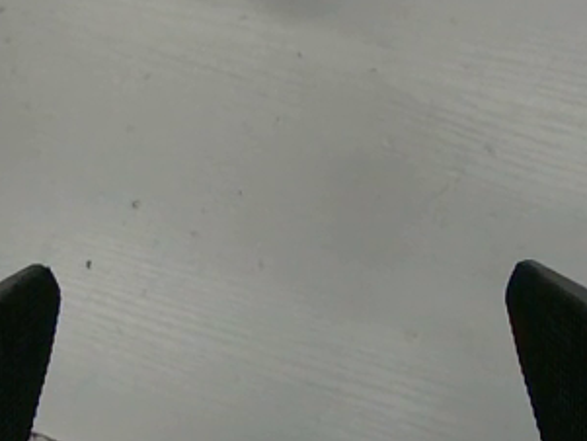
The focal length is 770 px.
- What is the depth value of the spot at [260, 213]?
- 33.7 centimeters
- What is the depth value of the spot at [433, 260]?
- 31.9 centimeters
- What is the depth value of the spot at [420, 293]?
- 32.0 centimeters
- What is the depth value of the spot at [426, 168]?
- 32.1 centimeters
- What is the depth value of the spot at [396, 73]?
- 32.5 centimeters
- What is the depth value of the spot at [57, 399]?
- 35.7 centimeters
